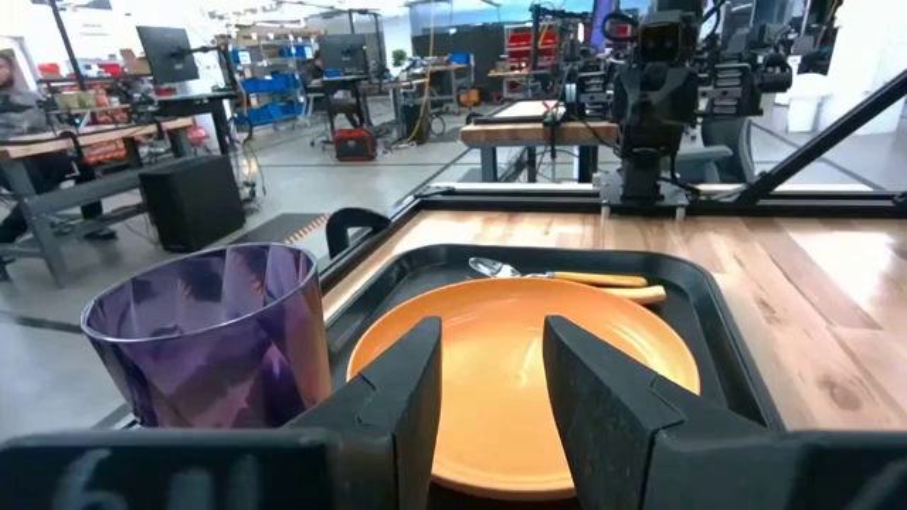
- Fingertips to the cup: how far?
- 0.108 m
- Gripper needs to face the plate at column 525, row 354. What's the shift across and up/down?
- 0.047 m to the right; 0.152 m down
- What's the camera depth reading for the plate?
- 0.387 m
